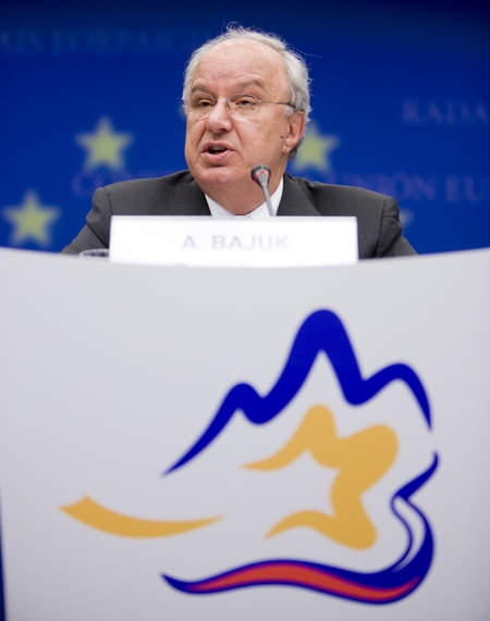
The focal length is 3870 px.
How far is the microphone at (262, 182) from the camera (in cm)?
537.0
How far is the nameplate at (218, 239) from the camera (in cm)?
509.3
